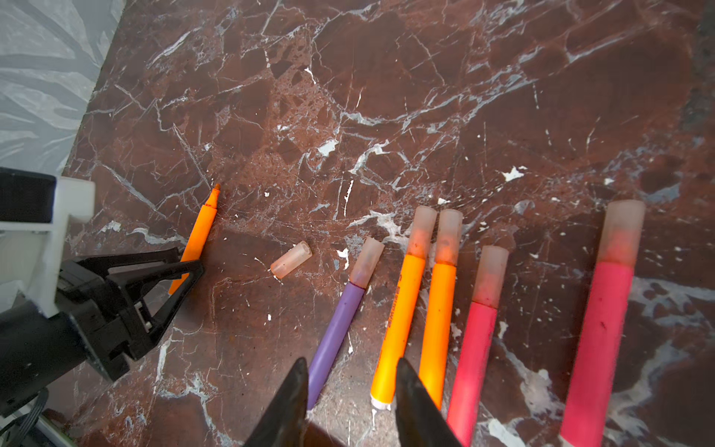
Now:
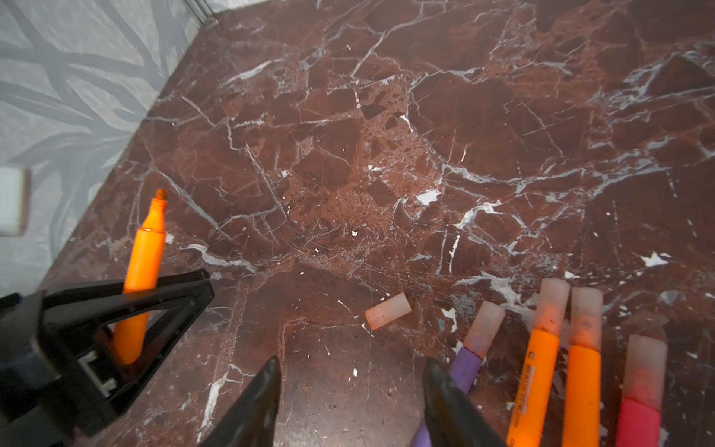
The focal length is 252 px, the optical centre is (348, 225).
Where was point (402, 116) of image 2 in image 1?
[306, 69]
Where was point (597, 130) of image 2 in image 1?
[476, 52]
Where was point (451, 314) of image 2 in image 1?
[345, 254]
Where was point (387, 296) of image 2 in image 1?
[293, 247]
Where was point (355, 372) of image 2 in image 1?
[269, 317]
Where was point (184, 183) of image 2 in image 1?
[124, 172]
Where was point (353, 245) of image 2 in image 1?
[266, 205]
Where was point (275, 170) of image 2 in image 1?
[199, 145]
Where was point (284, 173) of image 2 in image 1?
[207, 147]
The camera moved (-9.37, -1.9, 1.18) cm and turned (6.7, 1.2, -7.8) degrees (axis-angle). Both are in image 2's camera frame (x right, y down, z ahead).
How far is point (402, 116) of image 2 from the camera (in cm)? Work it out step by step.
In image 1: (306, 69)
Lens distortion: small, but non-square pixels can throw off triangulation
Estimated depth ≈ 28.5 cm
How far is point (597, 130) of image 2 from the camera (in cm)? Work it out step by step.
In image 1: (476, 52)
Lens distortion: small, but non-square pixels can throw off triangulation
Estimated depth ≈ 21.4 cm
